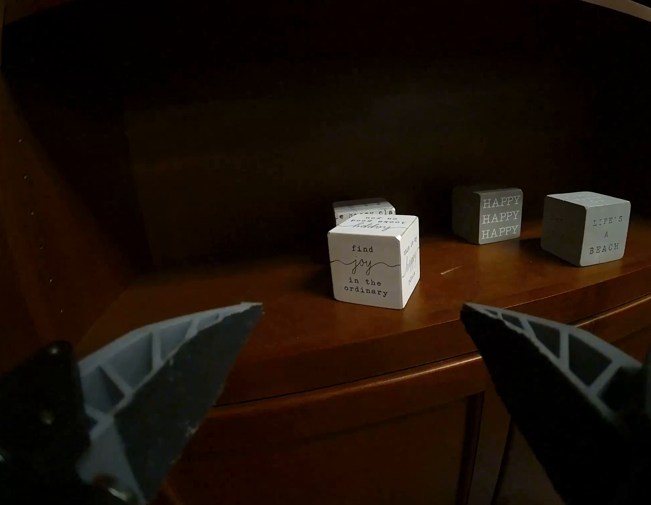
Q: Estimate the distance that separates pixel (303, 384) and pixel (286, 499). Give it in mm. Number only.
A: 164
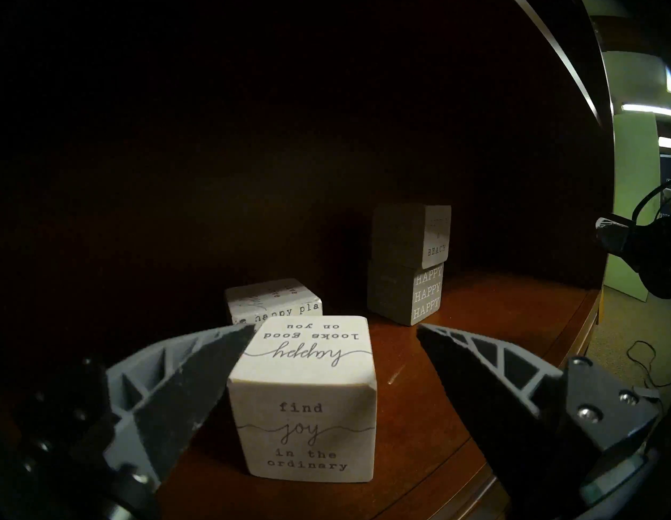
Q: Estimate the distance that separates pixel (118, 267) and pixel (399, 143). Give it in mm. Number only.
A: 457
